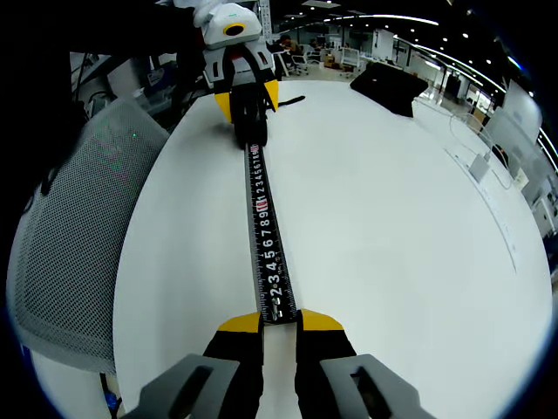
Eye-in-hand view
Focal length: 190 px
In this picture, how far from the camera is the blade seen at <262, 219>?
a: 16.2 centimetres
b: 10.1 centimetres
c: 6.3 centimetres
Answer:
a
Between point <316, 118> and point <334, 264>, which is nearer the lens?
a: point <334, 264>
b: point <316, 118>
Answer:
a
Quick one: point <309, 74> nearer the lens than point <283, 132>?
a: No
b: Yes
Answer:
a
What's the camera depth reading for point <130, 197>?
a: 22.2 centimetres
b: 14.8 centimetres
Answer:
a
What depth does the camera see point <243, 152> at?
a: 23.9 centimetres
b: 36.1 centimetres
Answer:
a
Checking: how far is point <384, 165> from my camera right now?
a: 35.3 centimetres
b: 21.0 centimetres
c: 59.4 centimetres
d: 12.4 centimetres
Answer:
b
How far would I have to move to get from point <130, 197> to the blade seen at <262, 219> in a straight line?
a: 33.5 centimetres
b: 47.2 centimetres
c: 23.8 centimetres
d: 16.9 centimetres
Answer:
c
